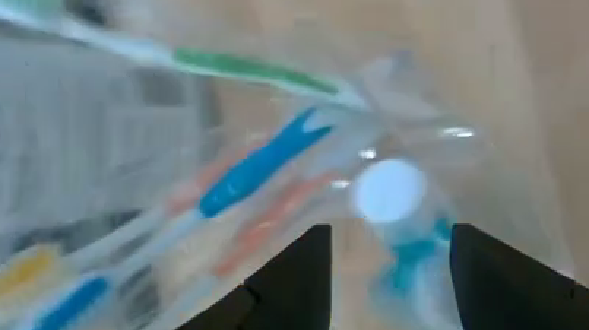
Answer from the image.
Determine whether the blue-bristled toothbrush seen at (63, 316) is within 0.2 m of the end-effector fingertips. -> Yep
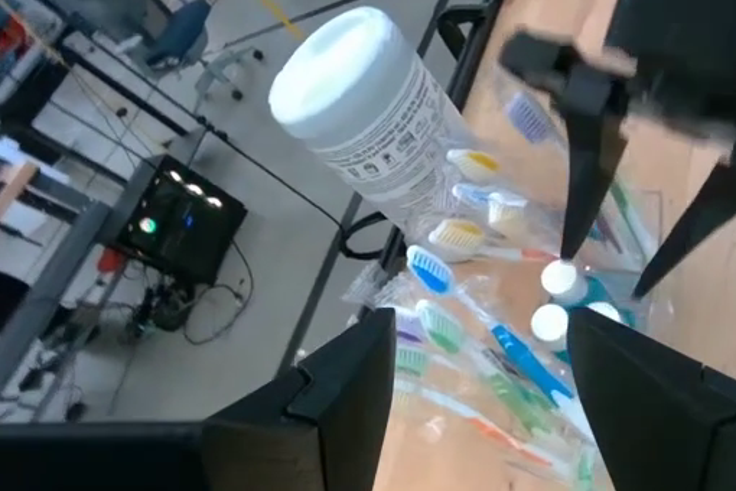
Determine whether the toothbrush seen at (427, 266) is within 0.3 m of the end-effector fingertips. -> Yep
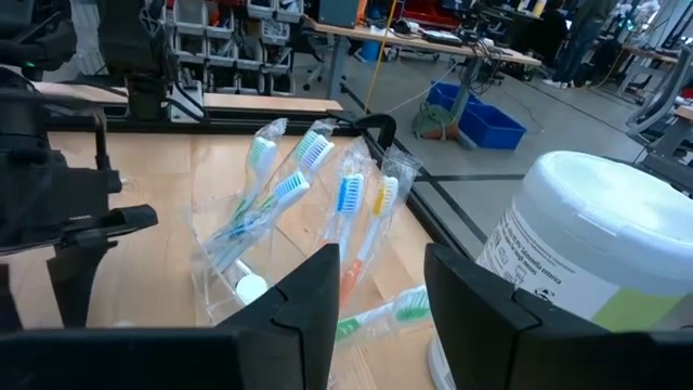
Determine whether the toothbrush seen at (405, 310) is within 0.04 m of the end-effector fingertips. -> Nope
